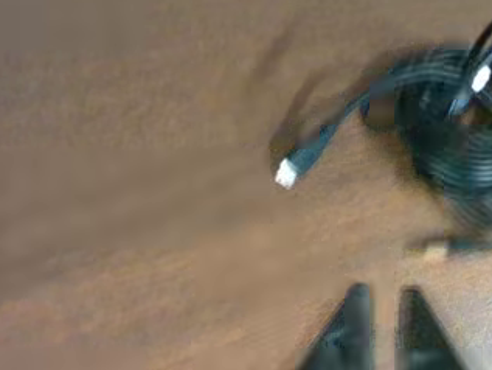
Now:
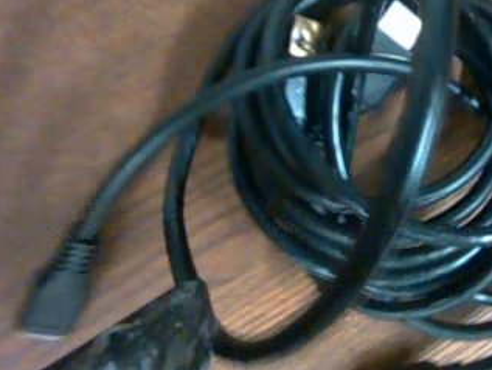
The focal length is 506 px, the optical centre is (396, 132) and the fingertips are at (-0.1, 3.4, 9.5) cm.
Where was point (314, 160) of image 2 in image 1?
[434, 112]
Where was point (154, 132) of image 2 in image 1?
[363, 93]
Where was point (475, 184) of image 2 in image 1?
out of view
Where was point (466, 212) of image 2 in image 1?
out of view
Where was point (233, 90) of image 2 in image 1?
[406, 75]
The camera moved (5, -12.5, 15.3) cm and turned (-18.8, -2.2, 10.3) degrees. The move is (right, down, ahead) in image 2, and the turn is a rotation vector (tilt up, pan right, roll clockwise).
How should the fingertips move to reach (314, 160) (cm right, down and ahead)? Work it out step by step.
In image 1: (434, 112)
Lens distortion: small
Without the rotation = (434, 112) rotated by (18.8, 2.2, -10.3) degrees = (437, -71)
Disparity in y = -71 - 160 = -231 px
Pixels from centre = -71 - 132 = -203 px
Depth = (focal length × move down - pixels from centre × move ahead) / disparity = (506 × (-12.5) - (-203) × 15.3) / (-231) = (-6325 - (-3105.9)) / (-231) = -3219.1 / (-231) = 13.9 cm
Right of the camera = (x - centre x) × depth / focal length = (314 - 396) × 13.9 / 506 = -2.3 cm
Down from the camera = (y - centre y) × depth / focal length = (160 - 132) × 13.9 / 506 = 0.8 cm
From the fingertips = (right, down, depth) - fingertips = (-2.3, 0.8, 13.9) - (-0.1, 3.4, 9.5) = (-2.2, -2.6, 4.4) cm
Between the fingers? no
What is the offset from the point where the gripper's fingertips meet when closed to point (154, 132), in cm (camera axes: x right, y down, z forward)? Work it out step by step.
In image 1: (363, 93)
Lens distortion: small
Without the rotation = (363, 93) rotated by (18.8, 2.2, -10.3) degrees = (358, -78)
Disparity in y = -78 - 132 = -210 px
Pixels from centre = -78 - 132 = -210 px
Depth = (focal length × move down - pixels from centre × move ahead) / disparity = (506 × (-12.5) - (-210) × 15.3) / (-210) = (-6325 - (-3213)) / (-210) = -3112 / (-210) = 14.8 cm
Right of the camera = (x - centre x) × depth / focal length = (154 - 396) × 14.8 / 506 = -7.1 cm
Down from the camera = (y - centre y) × depth / focal length = (132 - 132) × 14.8 / 506 = 0.0 cm
From the fingertips = (right, down, depth) - fingertips = (-7.1, 0.0, 14.8) - (-0.1, 3.4, 9.5) = (-7.0, -3.4, 5.3) cm
Between the fingers? no
